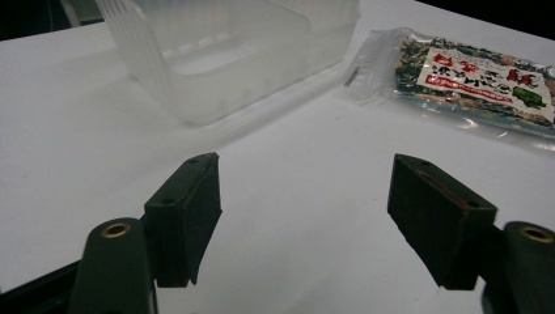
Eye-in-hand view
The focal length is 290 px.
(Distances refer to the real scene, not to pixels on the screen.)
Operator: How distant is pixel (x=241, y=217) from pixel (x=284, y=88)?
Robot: 5.9 in
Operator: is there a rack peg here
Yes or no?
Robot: no
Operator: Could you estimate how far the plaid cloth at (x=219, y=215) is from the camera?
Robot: plaid cloth not visible
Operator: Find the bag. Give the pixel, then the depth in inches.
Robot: (x=473, y=73), 11.9 in
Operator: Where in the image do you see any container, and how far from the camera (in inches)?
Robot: (x=229, y=54), 12.8 in
